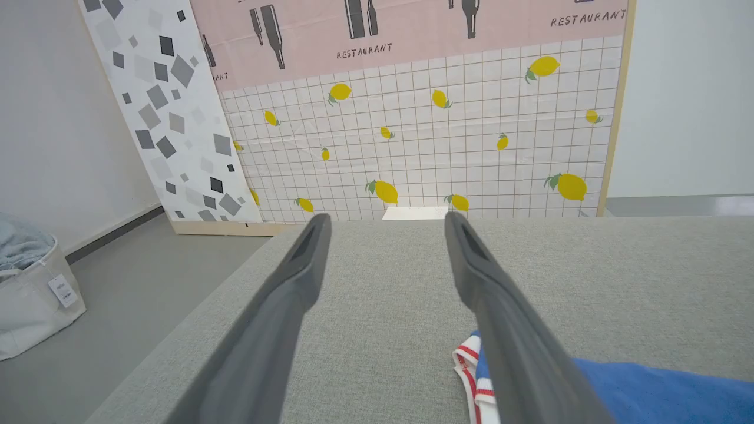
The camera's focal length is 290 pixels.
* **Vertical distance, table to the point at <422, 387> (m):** 0.000
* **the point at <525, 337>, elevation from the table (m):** 0.181
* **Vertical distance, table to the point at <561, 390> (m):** 0.181
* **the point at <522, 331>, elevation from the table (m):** 0.181
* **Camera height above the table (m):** 0.240
